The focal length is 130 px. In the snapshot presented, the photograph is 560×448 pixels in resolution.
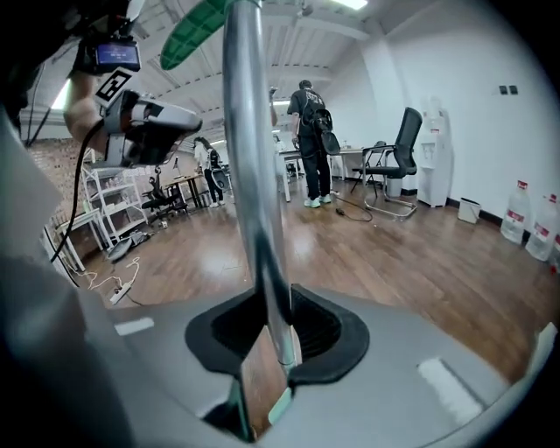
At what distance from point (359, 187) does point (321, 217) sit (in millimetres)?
1472

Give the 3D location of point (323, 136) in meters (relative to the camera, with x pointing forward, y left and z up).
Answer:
(1.193, -0.439, 0.877)

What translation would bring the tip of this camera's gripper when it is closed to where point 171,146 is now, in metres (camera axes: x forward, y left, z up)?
(0.059, 0.174, 0.177)

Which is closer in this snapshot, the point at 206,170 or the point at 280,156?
the point at 280,156

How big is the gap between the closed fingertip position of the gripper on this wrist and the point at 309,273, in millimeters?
605

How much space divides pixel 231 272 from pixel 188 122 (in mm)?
776

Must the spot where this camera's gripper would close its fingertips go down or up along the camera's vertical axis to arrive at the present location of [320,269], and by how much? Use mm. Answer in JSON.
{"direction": "down", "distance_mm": 205}

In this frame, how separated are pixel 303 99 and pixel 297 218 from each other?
1.337 m

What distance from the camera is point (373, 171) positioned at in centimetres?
106.3

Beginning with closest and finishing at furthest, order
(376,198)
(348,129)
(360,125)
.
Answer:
1. (376,198)
2. (360,125)
3. (348,129)

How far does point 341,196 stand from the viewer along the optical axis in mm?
1821

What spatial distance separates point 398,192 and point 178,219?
3685mm

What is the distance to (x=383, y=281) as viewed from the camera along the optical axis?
48.7 centimetres

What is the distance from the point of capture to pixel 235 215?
175.6cm

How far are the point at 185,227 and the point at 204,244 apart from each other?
84.0 cm

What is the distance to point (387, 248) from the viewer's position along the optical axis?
2.205ft

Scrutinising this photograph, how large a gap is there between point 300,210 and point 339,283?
1097 millimetres

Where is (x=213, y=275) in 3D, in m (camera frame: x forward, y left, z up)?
(0.733, 0.420, -0.336)

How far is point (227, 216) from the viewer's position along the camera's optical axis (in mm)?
1785

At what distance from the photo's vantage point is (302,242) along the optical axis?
926mm

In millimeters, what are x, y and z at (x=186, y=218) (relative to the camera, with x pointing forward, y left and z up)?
(2119, 1717, 49)

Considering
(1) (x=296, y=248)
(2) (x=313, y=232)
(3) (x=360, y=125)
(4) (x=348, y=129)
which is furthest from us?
(4) (x=348, y=129)

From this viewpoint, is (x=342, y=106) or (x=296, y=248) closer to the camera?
(x=296, y=248)

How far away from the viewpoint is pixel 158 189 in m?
2.088

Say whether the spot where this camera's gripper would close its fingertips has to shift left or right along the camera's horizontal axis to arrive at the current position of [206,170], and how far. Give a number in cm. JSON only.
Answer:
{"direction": "left", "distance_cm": 144.7}

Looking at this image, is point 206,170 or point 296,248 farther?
point 206,170

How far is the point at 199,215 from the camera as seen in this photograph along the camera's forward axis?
6.942 ft
